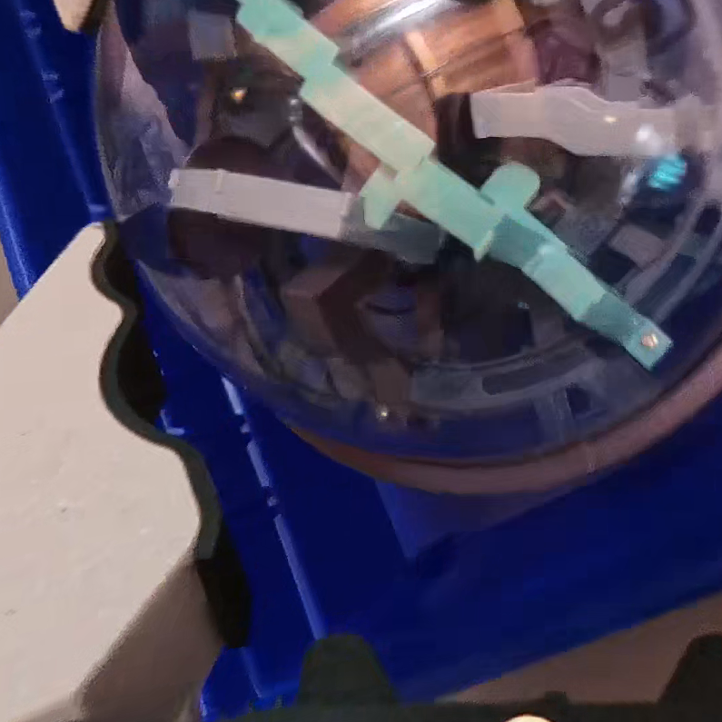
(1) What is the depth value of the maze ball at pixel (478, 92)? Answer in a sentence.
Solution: The maze ball at pixel (478, 92) has a depth from the camera of 9.8 cm.
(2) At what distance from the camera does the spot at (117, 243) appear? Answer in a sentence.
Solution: In camera coordinates, the spot at (117, 243) has a depth of 12.5 cm.
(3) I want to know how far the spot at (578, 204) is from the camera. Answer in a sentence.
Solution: The image puts the spot at (578, 204) at a depth of 9.5 cm.
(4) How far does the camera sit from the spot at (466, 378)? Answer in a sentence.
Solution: The z-distance from the camera to the spot at (466, 378) is 10.9 cm.
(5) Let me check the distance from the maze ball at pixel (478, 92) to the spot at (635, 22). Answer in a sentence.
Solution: The actual distance between the maze ball at pixel (478, 92) and the spot at (635, 22) is close to 2.5 cm.
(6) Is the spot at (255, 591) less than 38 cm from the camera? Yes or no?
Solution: yes
